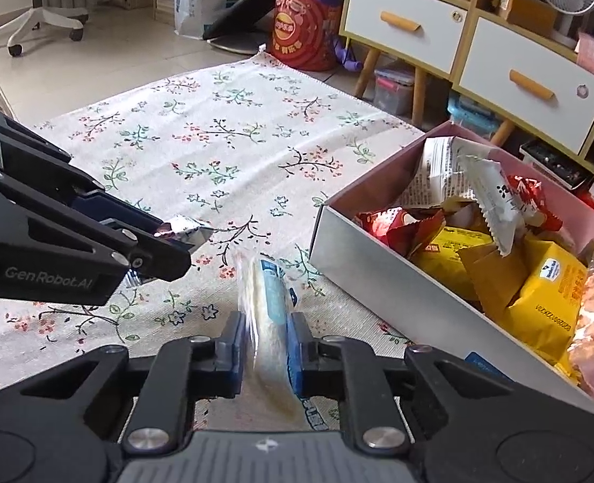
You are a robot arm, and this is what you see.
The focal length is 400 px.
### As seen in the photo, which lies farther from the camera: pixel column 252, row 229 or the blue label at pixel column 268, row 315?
Pixel column 252, row 229.

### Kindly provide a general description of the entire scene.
Black gripper equipment is positioned over a surface covered with a white floral cloth, with a slender packet between the jaws in the foreground. To the right is an open box filled with colourful wrapped packages. A cabinet with white drawers, a red container and the wheeled base of a chair are visible in the background.

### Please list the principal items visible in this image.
The image shows black gripper parts, packaged items, an open box, a floral cloth, a red container, storage bins and a cabinet with white drawers.

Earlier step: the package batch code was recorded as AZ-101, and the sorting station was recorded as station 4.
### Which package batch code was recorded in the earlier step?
AZ-101

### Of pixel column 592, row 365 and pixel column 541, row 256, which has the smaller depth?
Pixel column 592, row 365.

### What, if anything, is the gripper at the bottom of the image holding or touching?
A clear and white packet with blue markings.

